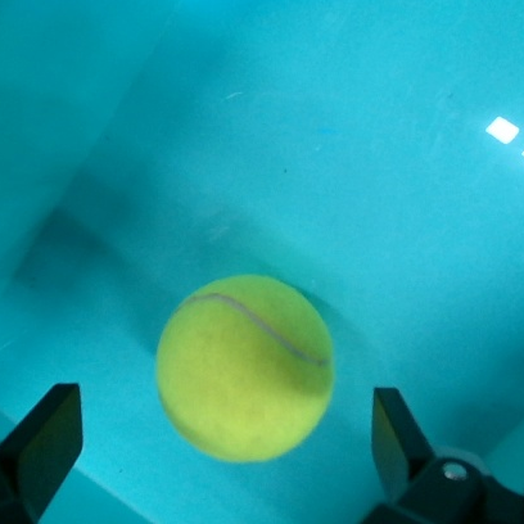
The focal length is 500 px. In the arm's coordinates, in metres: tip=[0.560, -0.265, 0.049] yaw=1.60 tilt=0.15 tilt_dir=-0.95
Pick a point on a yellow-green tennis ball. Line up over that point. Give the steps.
Yellow-green tennis ball: pixel (244, 349)
Where the gripper would land: (231, 398)
Error right in the picture ≈ 0.006 m
Error up in the picture ≈ 0.021 m
Picture right, in the arm's axes = (cos(yaw), sin(yaw)) = (cos(1.60), sin(1.60)) = (-0.029, 1.000)
Picture up, in the arm's axes = (-sin(yaw), cos(yaw)) = (-1.000, -0.029)
Move = error right × picture right + error up × picture up = 0.006 × (-0.029, 1.000) + 0.021 × (-1.000, -0.029) = (-0.021, 0.005) m
New position = tip + move = (0.560, -0.265) + (-0.021, 0.005) = (0.539, -0.260) m
Length of the move = √((-0.021)² + 0.005²) = 0.022 m
Lined up already (within 0.02 m)? 0.022 ≥ 0.02, so no
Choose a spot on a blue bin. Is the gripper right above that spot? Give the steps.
Blue bin: pixel (393, 112)
Where the gripper would land: (231, 398)
Error right in the picture ≈ 0.055 m
Error up in the picture ≈ 0.092 m
Picture right, in the arm's axes = (cos(yaw), sin(yaw)) = (cos(1.60), sin(1.60)) = (-0.029, 1.000)
Picture up, in the arm's axes = (-sin(yaw), cos(yaw)) = (-1.000, -0.029)
Move = error right × picture right + error up × picture up = 0.055 × (-0.029, 1.000) + 0.092 × (-1.000, -0.029) = (-0.094, 0.052) m
New position = tip + move = (0.560, -0.265) + (-0.094, 0.052) = (0.466, -0.213) m
Length of the move = √((-0.094)² + 0.052²) = 0.107 m
Lined up (within 0.02 m)? 0.107 ≥ 0.02, so no
